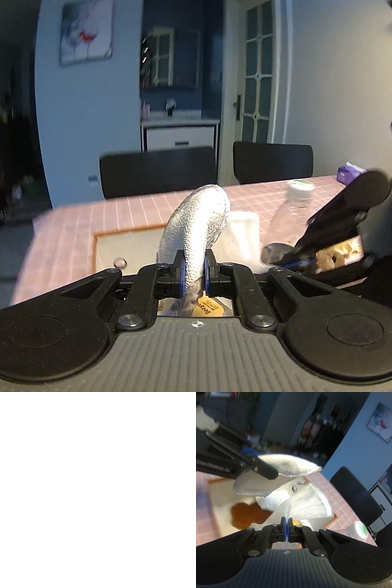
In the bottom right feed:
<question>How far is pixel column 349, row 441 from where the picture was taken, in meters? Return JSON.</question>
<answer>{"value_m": 1.620}</answer>
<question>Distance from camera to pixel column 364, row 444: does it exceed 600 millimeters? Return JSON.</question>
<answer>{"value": true}</answer>
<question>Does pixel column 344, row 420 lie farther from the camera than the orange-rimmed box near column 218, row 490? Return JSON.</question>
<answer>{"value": true}</answer>
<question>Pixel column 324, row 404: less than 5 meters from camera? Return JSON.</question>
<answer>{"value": true}</answer>
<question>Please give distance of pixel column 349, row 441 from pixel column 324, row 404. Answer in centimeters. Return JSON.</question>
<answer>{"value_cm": 144.6}</answer>
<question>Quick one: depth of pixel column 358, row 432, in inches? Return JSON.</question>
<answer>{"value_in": 57.3}</answer>
